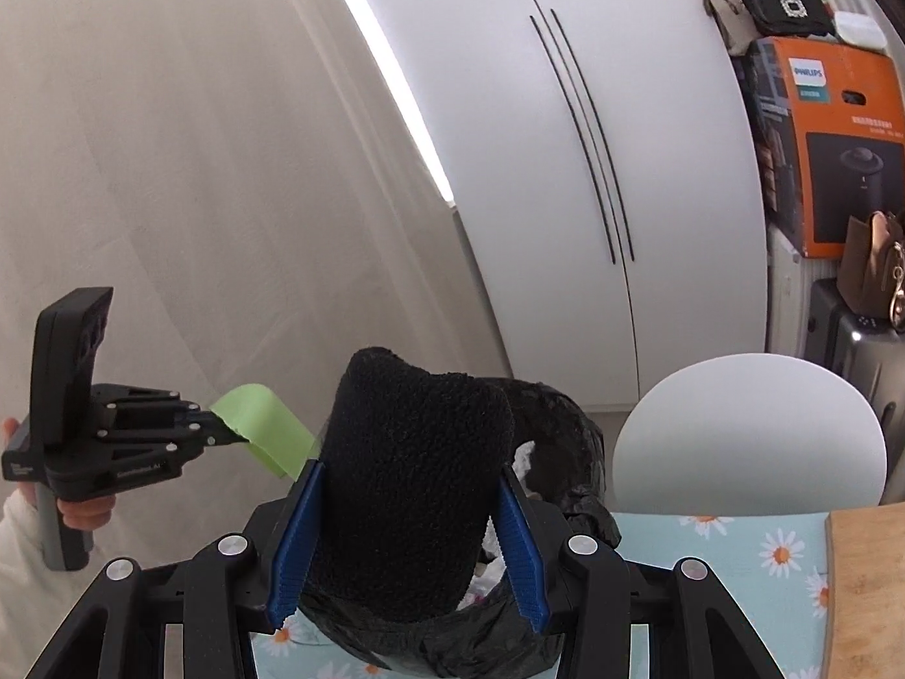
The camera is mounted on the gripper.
the black sponge-like block width across - 5cm
